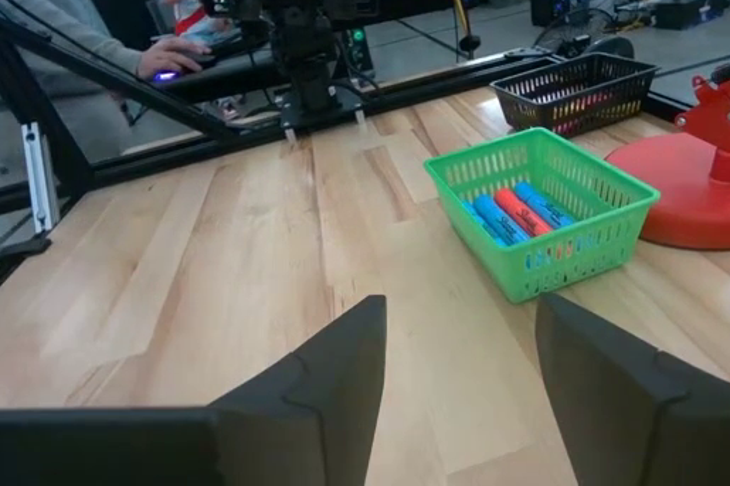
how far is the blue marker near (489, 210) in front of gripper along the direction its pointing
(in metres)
0.266 m

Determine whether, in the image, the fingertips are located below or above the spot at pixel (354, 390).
above

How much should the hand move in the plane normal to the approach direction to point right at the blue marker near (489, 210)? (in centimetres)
4.6 cm to the right, 5.9 cm down

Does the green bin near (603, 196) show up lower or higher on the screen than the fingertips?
higher

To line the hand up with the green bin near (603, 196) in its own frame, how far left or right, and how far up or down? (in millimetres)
120 mm to the right, 34 mm down

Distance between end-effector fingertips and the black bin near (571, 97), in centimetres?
43.1 cm

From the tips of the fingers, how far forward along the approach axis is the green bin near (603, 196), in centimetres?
22.3 cm

